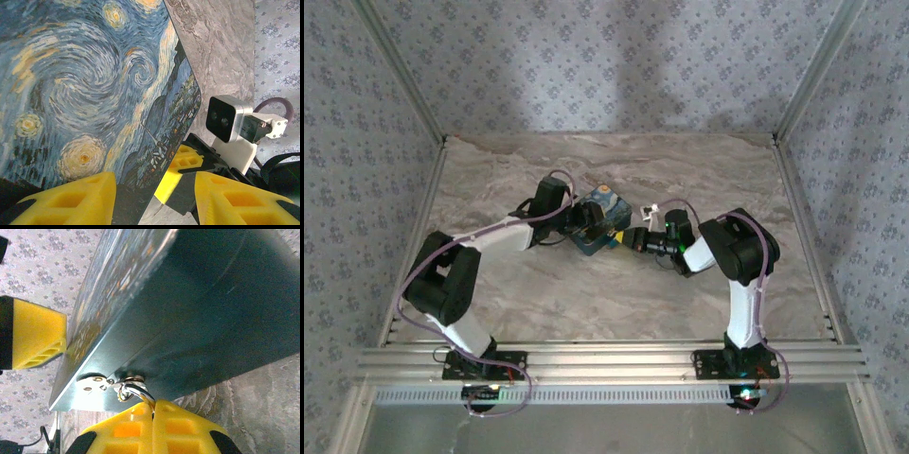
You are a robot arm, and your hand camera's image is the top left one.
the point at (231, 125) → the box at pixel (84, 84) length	147 mm.
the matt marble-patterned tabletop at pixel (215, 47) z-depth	368 mm.
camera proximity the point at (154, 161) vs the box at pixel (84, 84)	The box at pixel (84, 84).
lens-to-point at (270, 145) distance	618 mm.
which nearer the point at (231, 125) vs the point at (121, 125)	The point at (121, 125).
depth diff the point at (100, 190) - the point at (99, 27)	-21 mm.
